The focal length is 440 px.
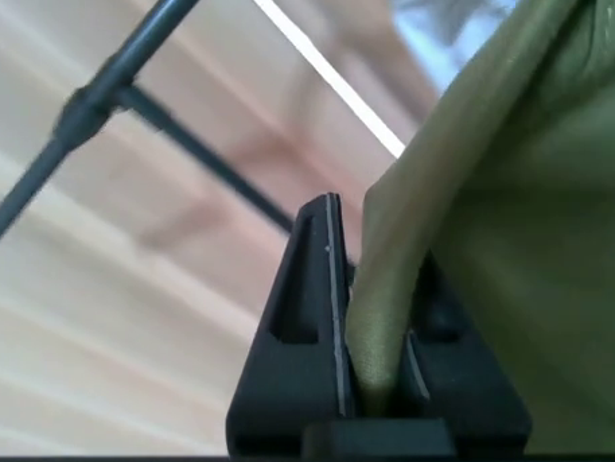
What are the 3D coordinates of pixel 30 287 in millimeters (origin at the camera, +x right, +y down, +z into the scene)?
(-416, 85, 661)

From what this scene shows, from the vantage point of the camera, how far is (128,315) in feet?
2.333

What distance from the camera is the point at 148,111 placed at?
365 mm

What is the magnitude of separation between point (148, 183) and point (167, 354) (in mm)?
342

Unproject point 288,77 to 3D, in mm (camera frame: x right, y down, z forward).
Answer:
(-23, -192, 544)

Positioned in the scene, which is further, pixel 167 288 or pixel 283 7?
pixel 167 288

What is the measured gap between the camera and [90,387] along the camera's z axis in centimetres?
78.8

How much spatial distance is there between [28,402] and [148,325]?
286 millimetres

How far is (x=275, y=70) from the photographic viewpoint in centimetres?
53.5

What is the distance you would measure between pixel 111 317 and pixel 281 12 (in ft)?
1.734

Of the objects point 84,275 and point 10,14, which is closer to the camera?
point 10,14

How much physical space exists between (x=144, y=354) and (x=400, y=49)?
64.5 centimetres

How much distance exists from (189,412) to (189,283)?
1.097 feet

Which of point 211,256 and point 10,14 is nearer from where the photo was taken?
point 10,14

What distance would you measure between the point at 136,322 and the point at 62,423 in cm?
29.8

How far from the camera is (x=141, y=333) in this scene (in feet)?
2.431

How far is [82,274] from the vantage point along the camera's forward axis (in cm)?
64.7

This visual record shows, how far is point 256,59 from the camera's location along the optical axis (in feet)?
1.715

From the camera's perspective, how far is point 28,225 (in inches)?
23.20

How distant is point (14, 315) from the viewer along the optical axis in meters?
0.684

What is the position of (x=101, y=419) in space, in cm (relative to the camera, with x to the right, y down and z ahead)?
(-39.3, 36.0, 83.8)
